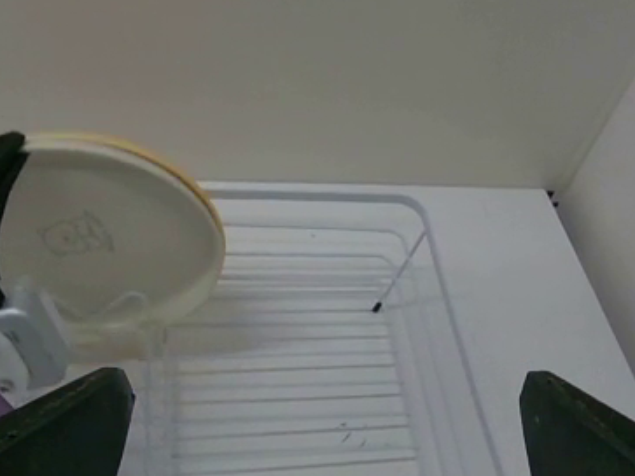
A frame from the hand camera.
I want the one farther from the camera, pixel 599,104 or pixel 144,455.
pixel 599,104
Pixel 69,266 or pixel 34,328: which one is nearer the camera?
pixel 34,328
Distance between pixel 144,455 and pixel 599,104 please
556 mm
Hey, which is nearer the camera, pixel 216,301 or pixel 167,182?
pixel 167,182
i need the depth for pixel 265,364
579 mm
